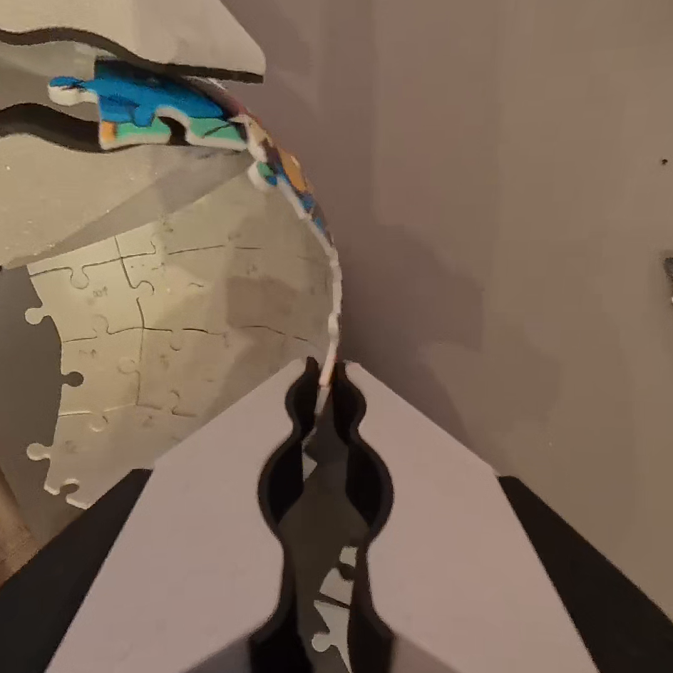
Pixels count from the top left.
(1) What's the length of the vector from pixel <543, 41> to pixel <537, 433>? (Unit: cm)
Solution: Around 9.8 centimeters, point to point.
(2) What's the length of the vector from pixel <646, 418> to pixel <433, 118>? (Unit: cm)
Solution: Around 9.7 centimeters, point to point.
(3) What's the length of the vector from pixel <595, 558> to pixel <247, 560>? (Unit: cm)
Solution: Around 4.8 centimeters, point to point.
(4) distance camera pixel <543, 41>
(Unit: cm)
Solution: 15.8 centimeters from the camera.
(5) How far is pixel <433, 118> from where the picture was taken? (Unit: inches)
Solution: Somewhere near 6.7 inches.
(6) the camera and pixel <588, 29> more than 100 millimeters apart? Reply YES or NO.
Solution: YES
